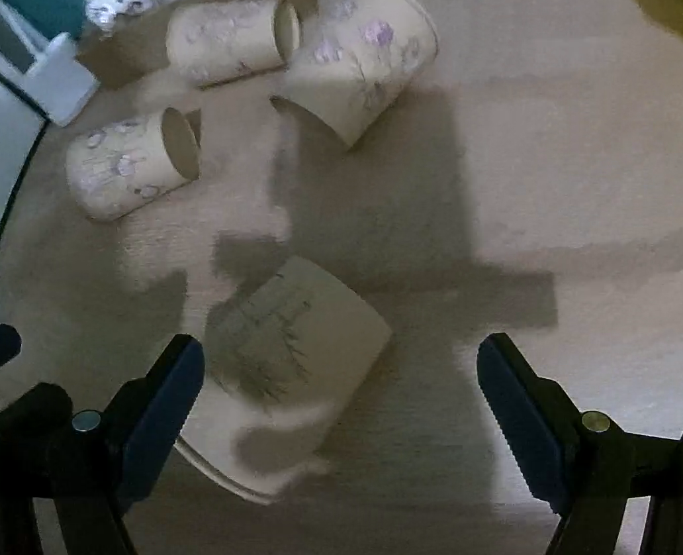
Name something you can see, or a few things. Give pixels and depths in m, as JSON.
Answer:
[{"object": "wooden desk", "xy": [611, 224], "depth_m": 0.160}]

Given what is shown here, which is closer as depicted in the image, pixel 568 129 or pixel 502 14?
pixel 568 129

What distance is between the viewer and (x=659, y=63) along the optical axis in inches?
6.60

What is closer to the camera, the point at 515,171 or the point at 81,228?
the point at 515,171

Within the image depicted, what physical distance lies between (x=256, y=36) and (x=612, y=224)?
0.242 meters

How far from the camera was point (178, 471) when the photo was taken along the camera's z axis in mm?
197

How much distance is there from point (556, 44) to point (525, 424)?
0.758 feet

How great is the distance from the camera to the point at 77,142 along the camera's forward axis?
9.00 inches

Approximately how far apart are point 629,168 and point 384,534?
0.682ft

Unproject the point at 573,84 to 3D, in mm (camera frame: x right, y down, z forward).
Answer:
(135, -106, 187)

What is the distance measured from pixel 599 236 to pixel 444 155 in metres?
0.091

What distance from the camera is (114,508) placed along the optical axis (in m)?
0.055

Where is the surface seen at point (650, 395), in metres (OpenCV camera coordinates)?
(0.130, 0.055, 0.131)

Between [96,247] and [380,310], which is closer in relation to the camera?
[380,310]

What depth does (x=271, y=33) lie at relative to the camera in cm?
23.2

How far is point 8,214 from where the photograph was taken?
0.386m

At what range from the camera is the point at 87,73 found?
1.287 ft

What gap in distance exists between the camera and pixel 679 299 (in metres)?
0.137
